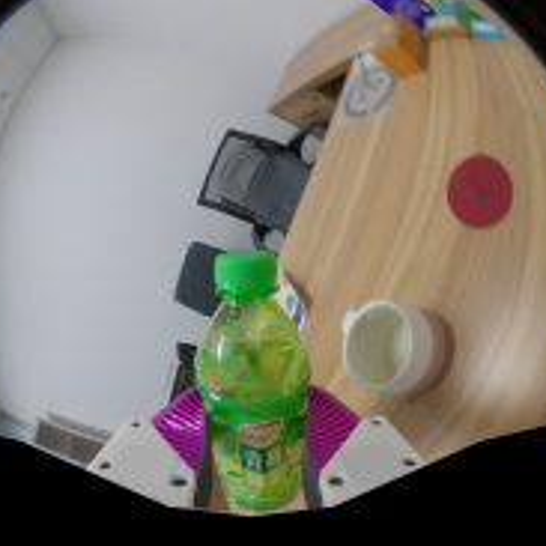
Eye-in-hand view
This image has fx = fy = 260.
Quick one: depth of the white cup located at (389, 341), in metres? No need to be exact. 0.24
the spot at (252, 371) further from lens than the spot at (79, 201) No.
Tell me the distance between the camera and the spot at (332, 168). (in metres) No need to be exact. 0.48
Depth to the green bottle located at (252, 383), please. (in metres) No need to be exact. 0.09
Is the spot at (255, 186) set back farther from the camera than the spot at (472, 290)? Yes.
